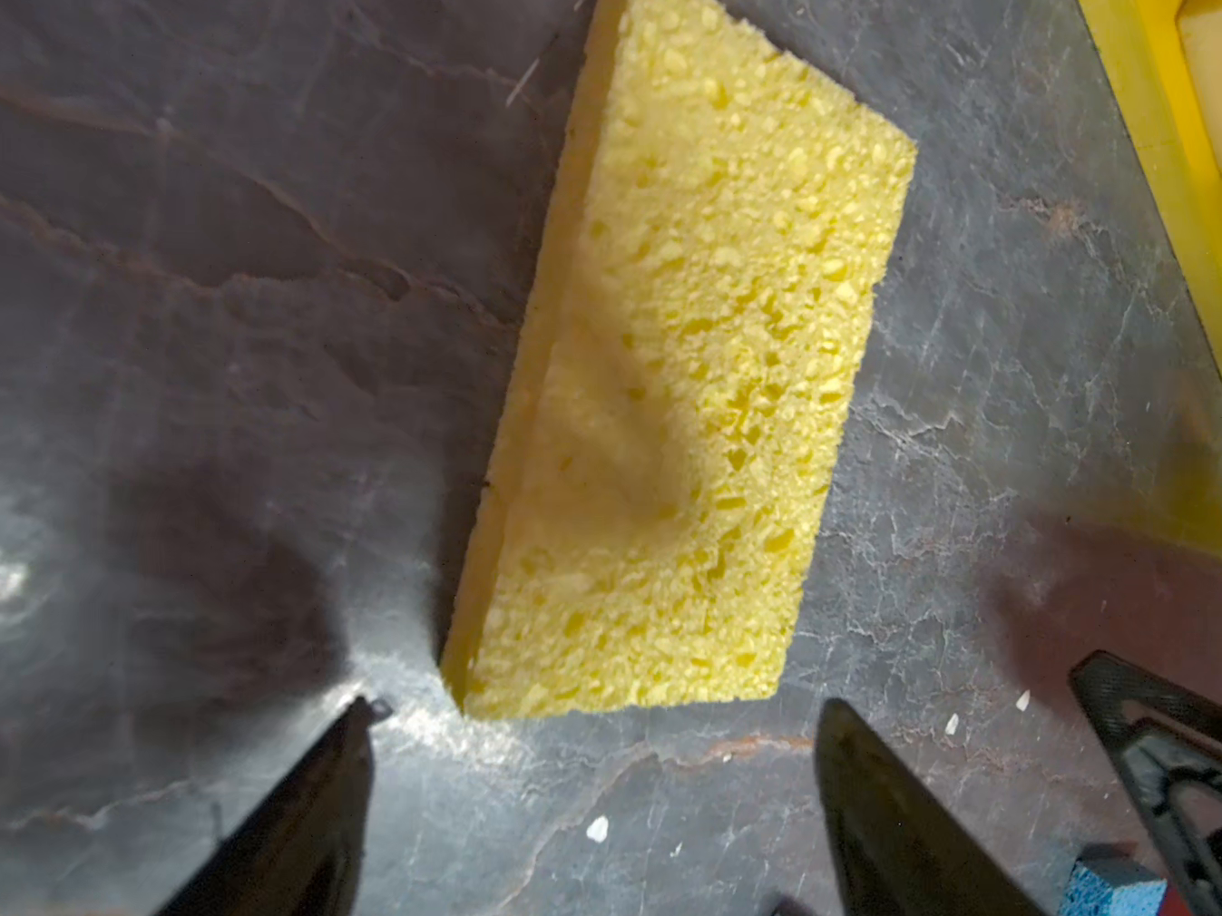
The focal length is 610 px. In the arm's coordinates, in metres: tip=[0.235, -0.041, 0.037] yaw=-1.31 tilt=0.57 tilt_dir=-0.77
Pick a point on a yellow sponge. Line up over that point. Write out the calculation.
Yellow sponge: at (681, 355)
Where the gripper would land: (546, 683)
Error right in the picture ≈ 0.027 m
Error up in the picture ≈ 0.052 m
Picture right, in the arm's axes = (cos(yaw), sin(yaw)) = (cos(-1.31), sin(-1.31)) = (0.258, -0.966)
Picture up, in the arm's axes = (-sin(yaw), cos(yaw)) = (0.966, 0.258)
Move = error right × picture right + error up × picture up = 0.027 × (0.258, -0.966) + 0.052 × (0.966, 0.258) = (0.057, -0.013) m
Target = tip + move = (0.235, -0.041) + (0.057, -0.013) = (0.292, -0.054) m
Distance to move = √(0.057² + (-0.013)²) = 0.058 m
Lined up to begin with (within 0.02 m)? 0.058 ≥ 0.02, so no
